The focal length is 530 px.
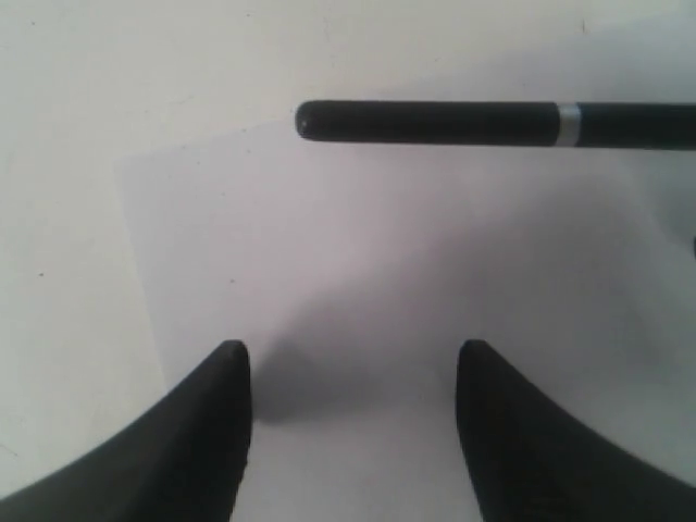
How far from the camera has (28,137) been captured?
0.14 metres

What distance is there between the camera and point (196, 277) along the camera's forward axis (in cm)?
13.2

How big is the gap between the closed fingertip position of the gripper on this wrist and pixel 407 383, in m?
0.02

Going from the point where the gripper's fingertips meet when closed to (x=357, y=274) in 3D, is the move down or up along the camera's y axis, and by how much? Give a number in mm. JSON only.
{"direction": "up", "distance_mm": 22}

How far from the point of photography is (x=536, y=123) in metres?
0.11

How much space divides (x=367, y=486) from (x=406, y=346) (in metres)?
0.03

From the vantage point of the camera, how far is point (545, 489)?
7.2 centimetres

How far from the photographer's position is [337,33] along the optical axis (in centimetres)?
15.0

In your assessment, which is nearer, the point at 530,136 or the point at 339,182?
the point at 530,136

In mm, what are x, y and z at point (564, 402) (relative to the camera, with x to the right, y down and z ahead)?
(52, 39, 128)

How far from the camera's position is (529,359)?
130 mm

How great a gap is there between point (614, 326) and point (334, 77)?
0.10 m

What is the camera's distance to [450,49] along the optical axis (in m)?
0.15

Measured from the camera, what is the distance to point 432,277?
0.13 meters

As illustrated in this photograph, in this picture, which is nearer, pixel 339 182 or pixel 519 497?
pixel 519 497

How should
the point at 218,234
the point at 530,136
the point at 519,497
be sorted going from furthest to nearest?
1. the point at 218,234
2. the point at 530,136
3. the point at 519,497

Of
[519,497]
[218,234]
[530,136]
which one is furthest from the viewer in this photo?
[218,234]

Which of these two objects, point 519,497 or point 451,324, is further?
point 451,324

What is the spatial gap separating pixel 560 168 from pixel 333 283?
6.8 cm

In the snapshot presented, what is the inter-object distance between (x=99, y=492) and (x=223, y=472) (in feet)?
0.12

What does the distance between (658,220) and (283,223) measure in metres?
0.10

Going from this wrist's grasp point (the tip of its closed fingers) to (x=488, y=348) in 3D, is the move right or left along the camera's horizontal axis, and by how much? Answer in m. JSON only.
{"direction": "right", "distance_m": 0.028}

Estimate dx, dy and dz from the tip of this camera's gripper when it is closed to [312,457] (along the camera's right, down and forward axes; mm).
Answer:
(-9, 19, 4)

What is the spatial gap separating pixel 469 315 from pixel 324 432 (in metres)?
0.04

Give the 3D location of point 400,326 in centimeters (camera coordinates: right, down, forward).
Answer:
(1.3, 2.2, 13.1)

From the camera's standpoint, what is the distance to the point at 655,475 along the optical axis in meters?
0.07

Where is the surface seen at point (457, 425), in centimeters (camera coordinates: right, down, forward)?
(2.5, 4.2, 12.1)
